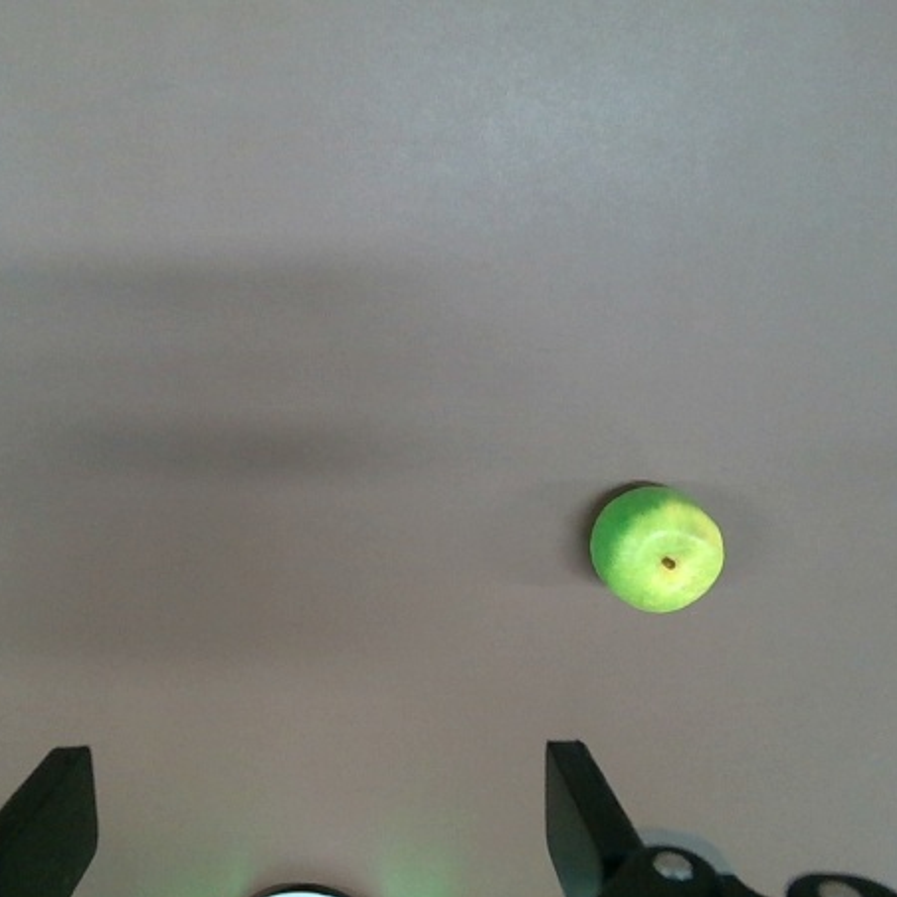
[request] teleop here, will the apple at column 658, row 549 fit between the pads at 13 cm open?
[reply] Yes.
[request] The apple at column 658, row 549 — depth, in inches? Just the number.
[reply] 18.9
